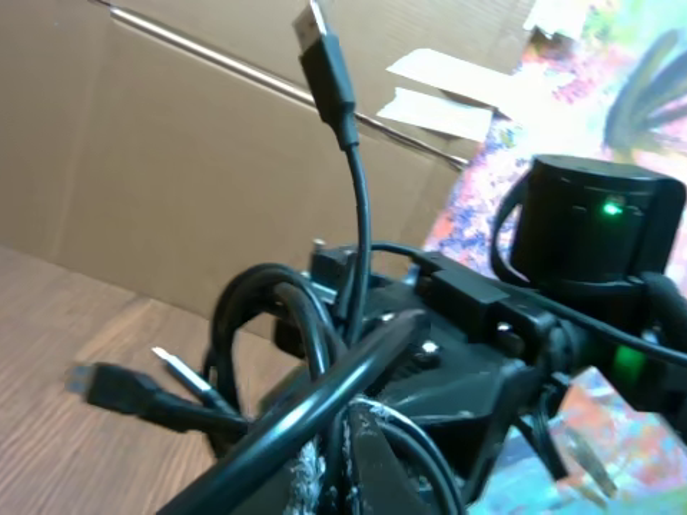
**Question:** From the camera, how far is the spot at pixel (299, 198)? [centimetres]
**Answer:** 79.6

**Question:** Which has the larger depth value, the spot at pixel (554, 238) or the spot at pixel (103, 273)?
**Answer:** spot at pixel (103, 273)

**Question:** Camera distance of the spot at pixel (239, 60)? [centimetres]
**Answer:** 71.8

